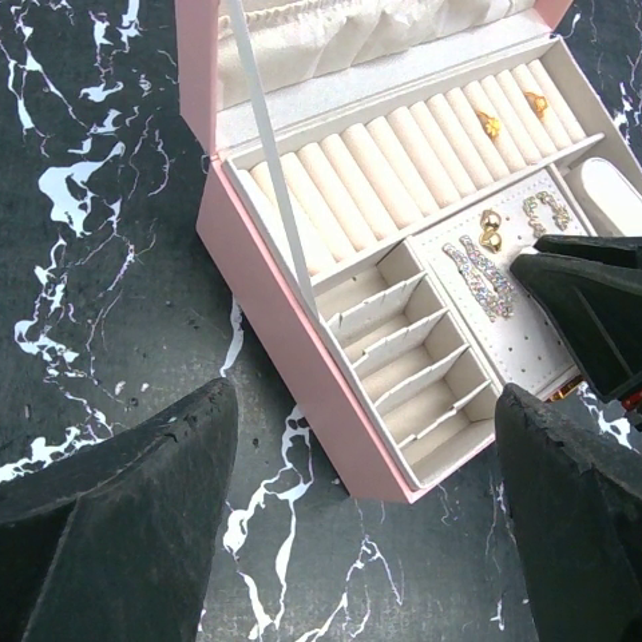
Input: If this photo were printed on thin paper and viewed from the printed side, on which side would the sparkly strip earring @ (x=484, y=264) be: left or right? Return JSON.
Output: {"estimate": "right"}
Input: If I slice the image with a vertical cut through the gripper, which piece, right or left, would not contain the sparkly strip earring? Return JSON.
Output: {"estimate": "left"}
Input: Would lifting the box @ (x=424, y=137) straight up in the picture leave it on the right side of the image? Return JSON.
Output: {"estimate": "yes"}
